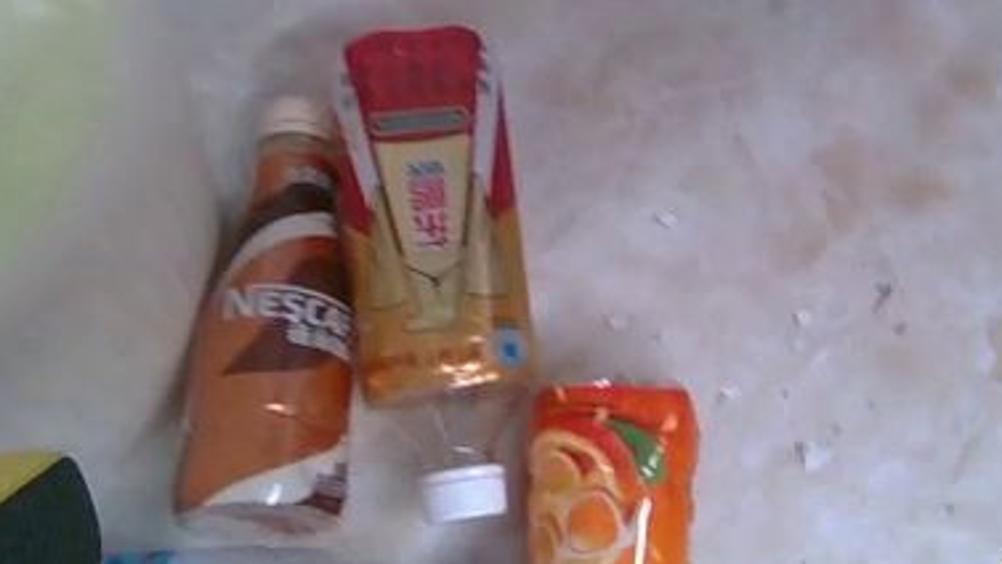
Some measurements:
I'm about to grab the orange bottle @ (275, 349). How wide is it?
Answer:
around 2.0 inches
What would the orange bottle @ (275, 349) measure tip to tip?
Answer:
around 6.4 inches
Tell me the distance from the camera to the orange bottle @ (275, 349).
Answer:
around 14.0 inches
